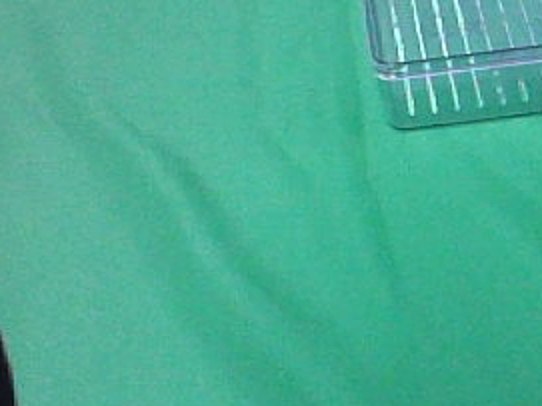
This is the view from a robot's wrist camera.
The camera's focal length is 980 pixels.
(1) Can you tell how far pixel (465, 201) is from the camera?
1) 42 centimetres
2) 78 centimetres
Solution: 1) 42 centimetres
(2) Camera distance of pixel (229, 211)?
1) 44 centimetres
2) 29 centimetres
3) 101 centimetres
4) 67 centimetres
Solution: 1) 44 centimetres
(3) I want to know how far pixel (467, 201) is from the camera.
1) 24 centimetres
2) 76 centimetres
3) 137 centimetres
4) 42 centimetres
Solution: 4) 42 centimetres
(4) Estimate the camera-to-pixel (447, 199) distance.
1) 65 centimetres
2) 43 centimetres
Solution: 2) 43 centimetres
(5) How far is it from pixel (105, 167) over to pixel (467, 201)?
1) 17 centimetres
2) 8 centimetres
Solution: 1) 17 centimetres
